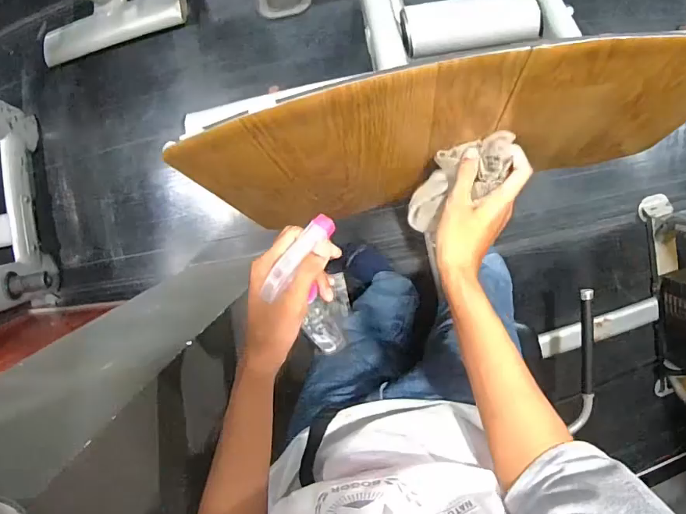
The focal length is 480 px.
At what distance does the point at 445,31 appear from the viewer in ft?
1.421

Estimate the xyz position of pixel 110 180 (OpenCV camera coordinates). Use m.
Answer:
(-0.692, -0.200, 1.285)

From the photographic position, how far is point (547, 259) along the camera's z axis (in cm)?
129.2

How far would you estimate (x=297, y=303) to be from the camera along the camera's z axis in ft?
1.306

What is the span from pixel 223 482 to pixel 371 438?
15.7 cm

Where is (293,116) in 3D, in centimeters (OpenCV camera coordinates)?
(-3.7, -10.0, 33.4)

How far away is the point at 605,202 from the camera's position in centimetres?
121.0

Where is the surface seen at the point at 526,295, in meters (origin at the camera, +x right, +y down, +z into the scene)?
(0.548, 0.126, 1.369)

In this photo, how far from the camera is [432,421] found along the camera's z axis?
47.5 cm

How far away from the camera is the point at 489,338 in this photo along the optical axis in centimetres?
42.2

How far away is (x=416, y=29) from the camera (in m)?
0.437

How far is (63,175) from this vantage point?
4.288ft

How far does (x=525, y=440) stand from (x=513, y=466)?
27 mm

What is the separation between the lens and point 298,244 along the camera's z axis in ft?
1.334
